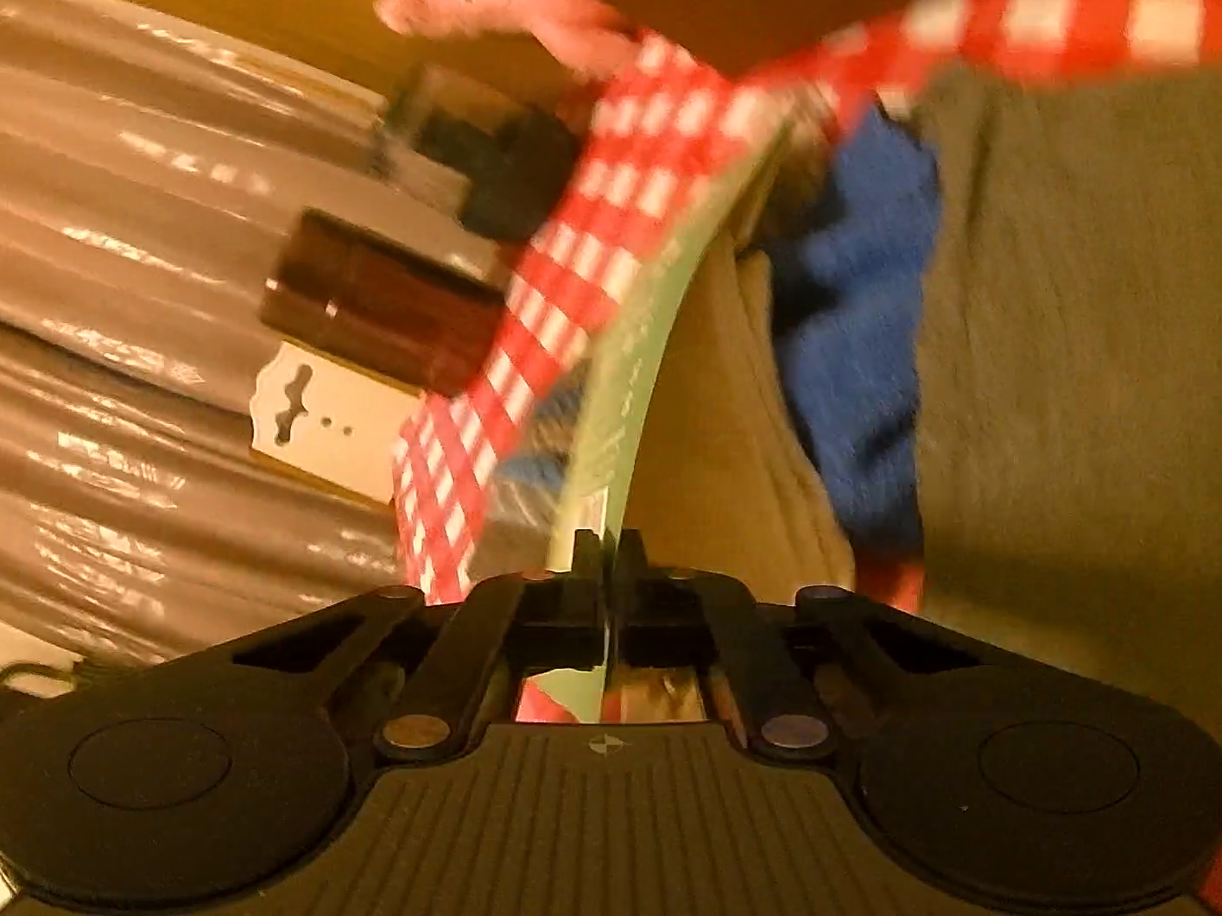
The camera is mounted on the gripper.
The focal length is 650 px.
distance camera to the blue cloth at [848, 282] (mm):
181
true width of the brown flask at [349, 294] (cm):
10
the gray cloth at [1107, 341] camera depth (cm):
11
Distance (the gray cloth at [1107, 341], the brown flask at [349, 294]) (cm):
49
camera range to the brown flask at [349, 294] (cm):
48
